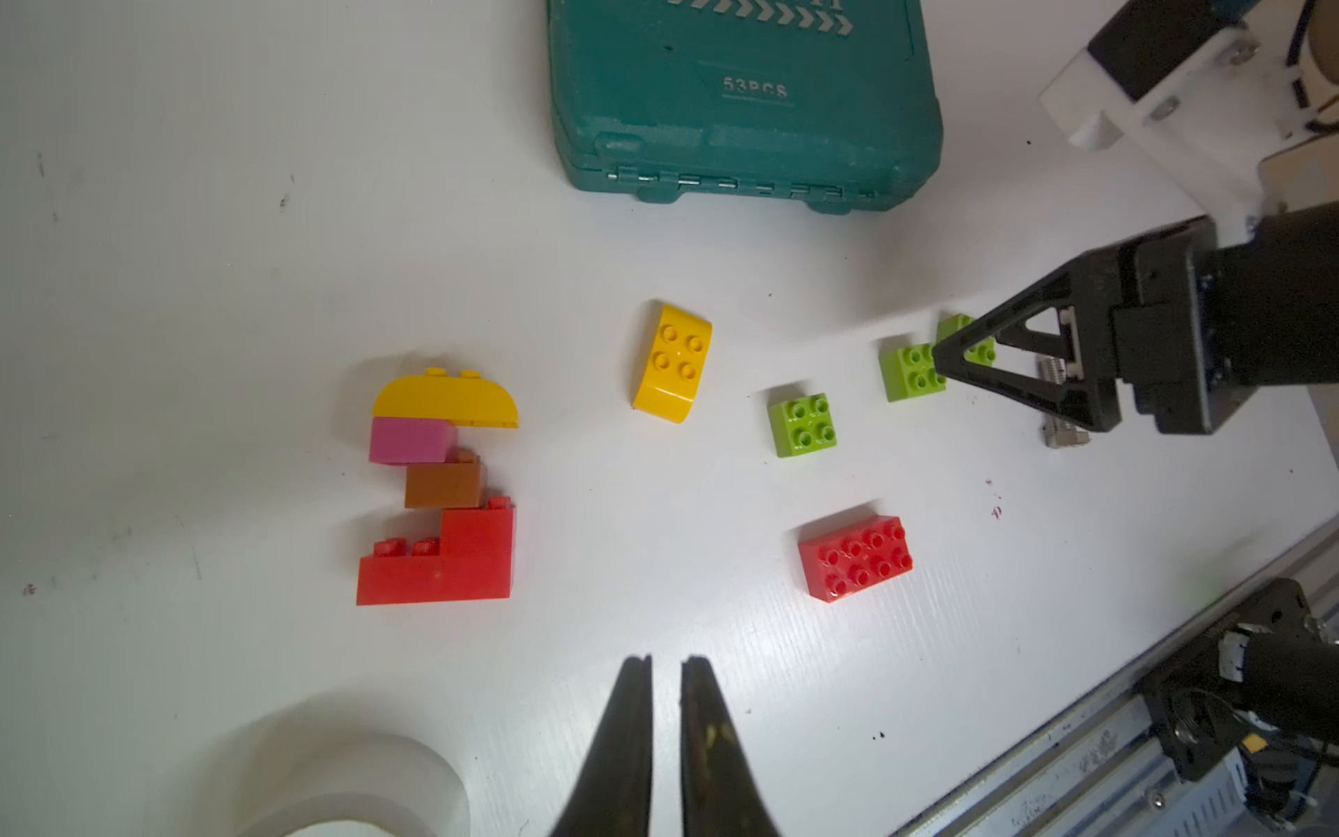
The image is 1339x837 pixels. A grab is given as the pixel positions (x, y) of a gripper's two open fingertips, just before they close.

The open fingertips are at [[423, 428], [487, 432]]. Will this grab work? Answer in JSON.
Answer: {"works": false, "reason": "too_narrow"}

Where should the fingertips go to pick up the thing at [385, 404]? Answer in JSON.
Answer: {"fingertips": [[358, 482], [535, 483]]}

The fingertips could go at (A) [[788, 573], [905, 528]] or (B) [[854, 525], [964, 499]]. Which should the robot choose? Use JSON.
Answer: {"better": "A", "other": "finger_hits_object"}

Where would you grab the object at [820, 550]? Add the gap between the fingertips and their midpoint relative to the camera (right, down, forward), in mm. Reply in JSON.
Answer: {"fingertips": [[838, 510], [863, 600]], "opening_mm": 53, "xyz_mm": [114, 80, 290]}

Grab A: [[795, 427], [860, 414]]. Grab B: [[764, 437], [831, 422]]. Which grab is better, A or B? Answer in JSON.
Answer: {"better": "B", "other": "finger_hits_object"}

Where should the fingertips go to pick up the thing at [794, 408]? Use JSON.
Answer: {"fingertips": [[789, 386], [807, 468]]}

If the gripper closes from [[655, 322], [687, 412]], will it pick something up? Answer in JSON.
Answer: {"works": false, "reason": "too_narrow"}

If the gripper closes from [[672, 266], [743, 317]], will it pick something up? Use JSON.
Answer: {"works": false, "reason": "misses"}

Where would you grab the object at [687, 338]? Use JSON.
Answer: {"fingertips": [[628, 349], [711, 383]]}

